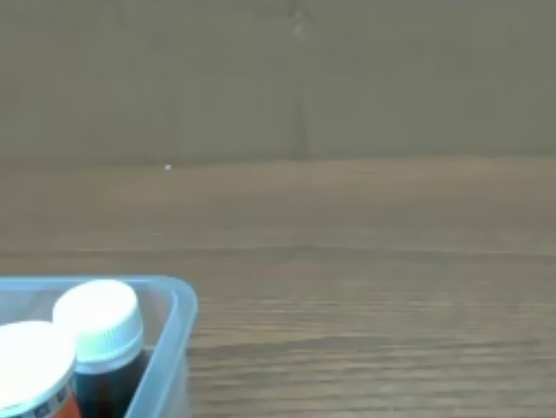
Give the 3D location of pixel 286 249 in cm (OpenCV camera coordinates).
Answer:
(0.7, 2.8, 50.9)

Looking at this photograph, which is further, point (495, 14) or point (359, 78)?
point (359, 78)

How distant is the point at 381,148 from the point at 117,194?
23.2cm

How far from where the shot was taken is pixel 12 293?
338 mm

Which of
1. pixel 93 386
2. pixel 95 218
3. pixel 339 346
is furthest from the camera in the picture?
pixel 95 218

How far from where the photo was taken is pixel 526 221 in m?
0.509

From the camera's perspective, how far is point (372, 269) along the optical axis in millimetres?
474

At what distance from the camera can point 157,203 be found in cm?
59.9

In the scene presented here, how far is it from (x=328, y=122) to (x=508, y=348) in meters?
0.291

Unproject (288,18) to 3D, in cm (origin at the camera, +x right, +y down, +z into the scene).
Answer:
(1.0, -15.7, 58.5)

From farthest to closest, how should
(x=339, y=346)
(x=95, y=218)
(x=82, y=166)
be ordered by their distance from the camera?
(x=82, y=166) > (x=95, y=218) > (x=339, y=346)

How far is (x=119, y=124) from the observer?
0.660 meters

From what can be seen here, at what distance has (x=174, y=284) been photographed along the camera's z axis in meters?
0.295

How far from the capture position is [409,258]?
1.574ft

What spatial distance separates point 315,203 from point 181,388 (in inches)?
11.67

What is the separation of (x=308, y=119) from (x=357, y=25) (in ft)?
0.308

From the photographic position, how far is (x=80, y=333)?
0.830 ft

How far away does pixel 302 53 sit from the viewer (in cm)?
59.8

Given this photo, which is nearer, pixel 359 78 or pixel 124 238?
pixel 124 238

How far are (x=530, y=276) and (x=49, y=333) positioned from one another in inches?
12.88

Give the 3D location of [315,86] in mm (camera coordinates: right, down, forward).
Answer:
(33, -105, 610)

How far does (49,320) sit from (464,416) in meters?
0.204

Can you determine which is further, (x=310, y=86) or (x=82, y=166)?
(x=82, y=166)
